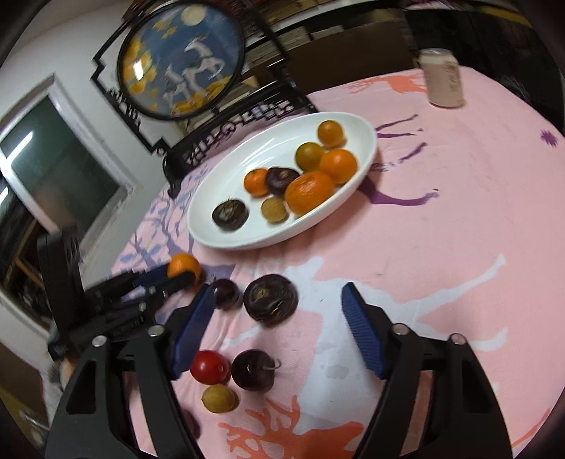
distance camera to the large dark fruit seen at x=270, y=298: 15.2 centimetres.
the large dark fruit seen at x=270, y=298 - width: 4.1 centimetres.
nearer item, the round painted screen vs the small yellow fruit seen at x=218, y=398: The small yellow fruit.
the red tomato observed depth: 13.1 centimetres.
